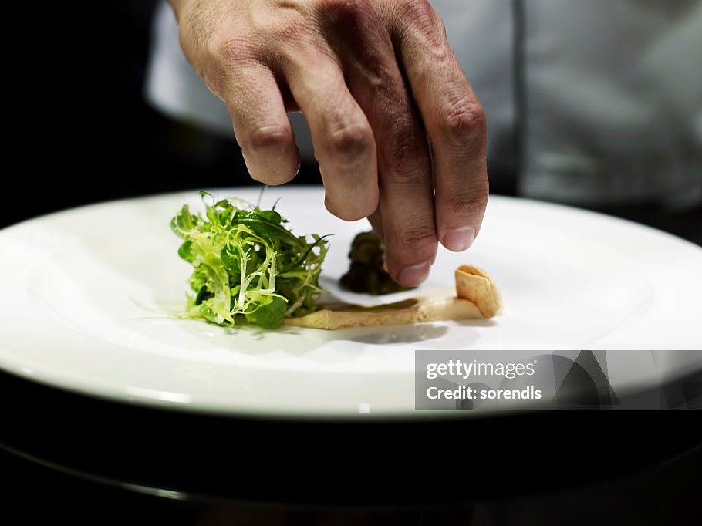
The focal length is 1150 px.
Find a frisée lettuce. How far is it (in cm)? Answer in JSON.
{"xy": [248, 264], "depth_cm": 40.7}
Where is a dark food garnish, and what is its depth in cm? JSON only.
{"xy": [369, 268], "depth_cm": 45.3}
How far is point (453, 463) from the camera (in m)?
0.319
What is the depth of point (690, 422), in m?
0.347
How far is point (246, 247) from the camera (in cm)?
40.9
